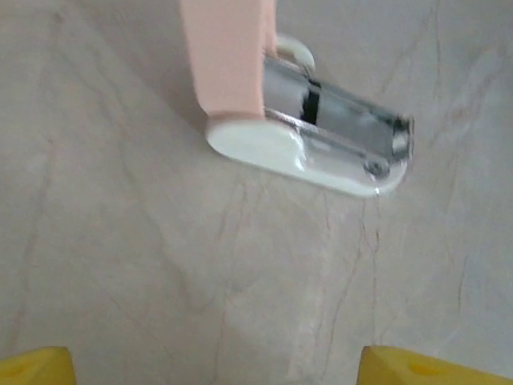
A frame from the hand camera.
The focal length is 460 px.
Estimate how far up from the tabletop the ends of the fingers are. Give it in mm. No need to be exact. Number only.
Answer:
27
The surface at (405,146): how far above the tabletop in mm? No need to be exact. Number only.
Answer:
19
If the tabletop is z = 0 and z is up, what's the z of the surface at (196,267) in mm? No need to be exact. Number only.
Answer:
0
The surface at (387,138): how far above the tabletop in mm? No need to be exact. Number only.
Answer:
17
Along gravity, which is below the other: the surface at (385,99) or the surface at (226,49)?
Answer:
surface at (385,99)
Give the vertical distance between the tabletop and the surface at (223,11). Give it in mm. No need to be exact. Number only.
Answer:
56
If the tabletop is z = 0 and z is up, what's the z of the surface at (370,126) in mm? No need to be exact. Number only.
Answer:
17
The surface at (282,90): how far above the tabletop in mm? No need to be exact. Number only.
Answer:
20
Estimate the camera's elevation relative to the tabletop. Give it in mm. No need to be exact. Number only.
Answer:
121
